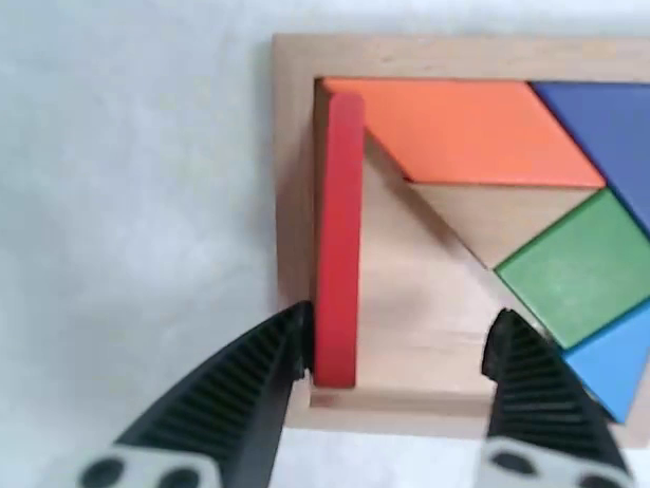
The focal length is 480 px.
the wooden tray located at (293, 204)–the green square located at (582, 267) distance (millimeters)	80
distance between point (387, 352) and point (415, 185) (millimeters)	59
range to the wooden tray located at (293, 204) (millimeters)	130
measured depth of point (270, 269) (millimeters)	145
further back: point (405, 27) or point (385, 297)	point (385, 297)
